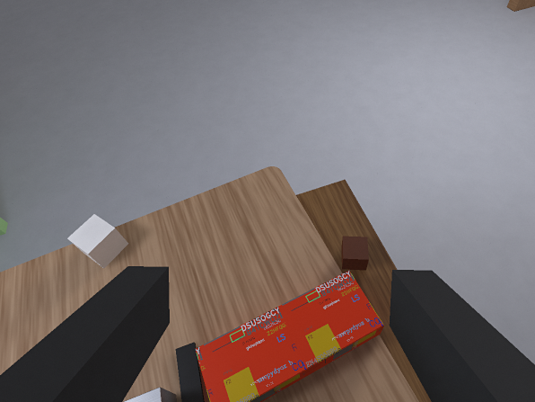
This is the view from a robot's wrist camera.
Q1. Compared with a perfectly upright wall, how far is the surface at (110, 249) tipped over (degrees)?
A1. 0

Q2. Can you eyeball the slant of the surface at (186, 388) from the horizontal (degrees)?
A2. 0

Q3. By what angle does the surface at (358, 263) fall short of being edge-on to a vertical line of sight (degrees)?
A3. 1

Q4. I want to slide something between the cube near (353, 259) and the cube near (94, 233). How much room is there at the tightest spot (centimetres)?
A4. 29.5

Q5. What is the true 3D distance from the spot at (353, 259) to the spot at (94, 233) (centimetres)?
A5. 33.2

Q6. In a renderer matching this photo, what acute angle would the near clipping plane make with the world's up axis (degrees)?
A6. 55

